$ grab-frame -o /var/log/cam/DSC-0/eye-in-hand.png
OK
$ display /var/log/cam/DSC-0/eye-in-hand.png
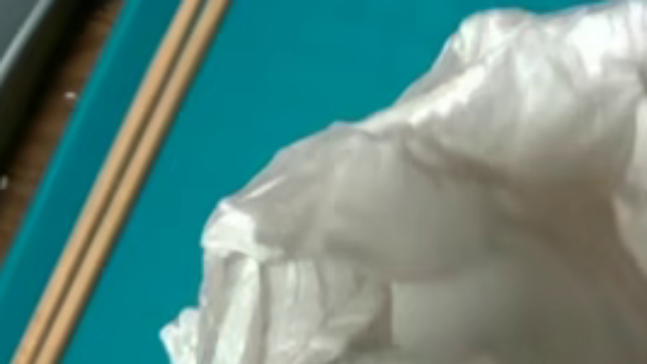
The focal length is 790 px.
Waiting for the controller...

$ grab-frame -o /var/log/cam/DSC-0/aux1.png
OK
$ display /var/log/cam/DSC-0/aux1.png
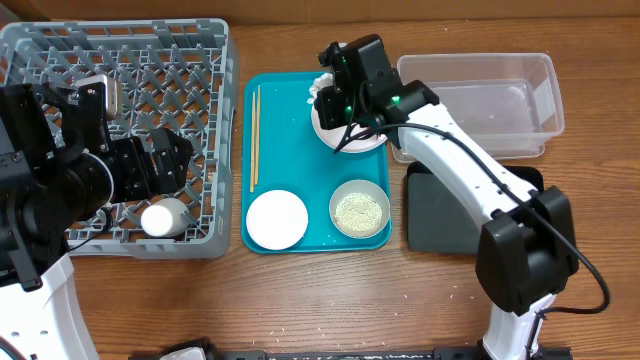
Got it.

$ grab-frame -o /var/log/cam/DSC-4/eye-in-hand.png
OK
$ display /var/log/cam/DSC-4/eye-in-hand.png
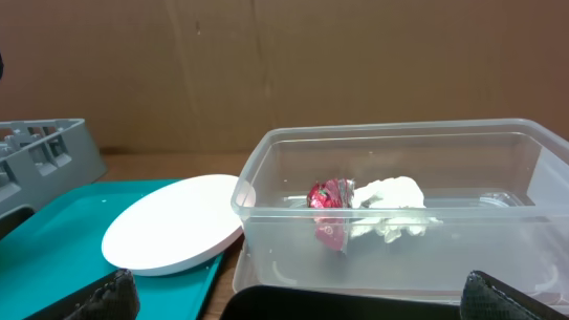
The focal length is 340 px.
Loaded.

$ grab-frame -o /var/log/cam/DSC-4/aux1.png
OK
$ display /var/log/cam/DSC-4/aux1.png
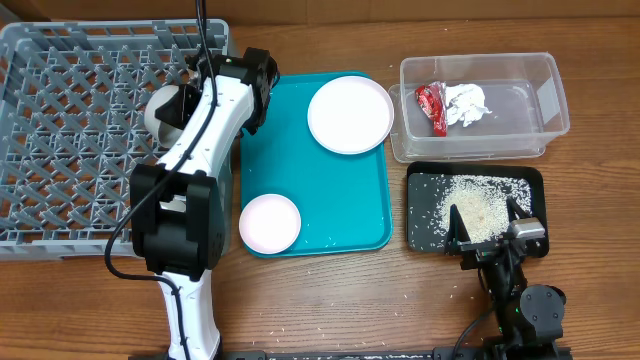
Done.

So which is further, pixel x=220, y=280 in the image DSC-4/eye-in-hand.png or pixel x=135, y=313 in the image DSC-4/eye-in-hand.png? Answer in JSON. {"answer": "pixel x=220, y=280 in the image DSC-4/eye-in-hand.png"}
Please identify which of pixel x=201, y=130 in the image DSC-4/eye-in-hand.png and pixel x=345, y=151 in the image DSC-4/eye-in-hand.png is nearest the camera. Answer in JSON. {"answer": "pixel x=345, y=151 in the image DSC-4/eye-in-hand.png"}
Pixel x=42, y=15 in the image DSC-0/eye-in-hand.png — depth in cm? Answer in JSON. {"answer_cm": 28.0}
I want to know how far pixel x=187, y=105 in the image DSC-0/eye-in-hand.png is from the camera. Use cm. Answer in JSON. {"answer_cm": 28.8}
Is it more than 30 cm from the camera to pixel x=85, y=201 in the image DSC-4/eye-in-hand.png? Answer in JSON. {"answer": true}
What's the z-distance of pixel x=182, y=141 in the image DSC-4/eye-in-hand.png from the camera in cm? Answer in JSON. {"answer_cm": 68.3}
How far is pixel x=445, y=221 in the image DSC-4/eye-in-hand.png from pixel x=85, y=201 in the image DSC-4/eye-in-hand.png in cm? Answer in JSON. {"answer_cm": 51.9}
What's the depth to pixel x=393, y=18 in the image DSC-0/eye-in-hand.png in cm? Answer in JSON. {"answer_cm": 27.0}
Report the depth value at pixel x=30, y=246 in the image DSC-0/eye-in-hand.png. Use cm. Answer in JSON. {"answer_cm": 28.5}
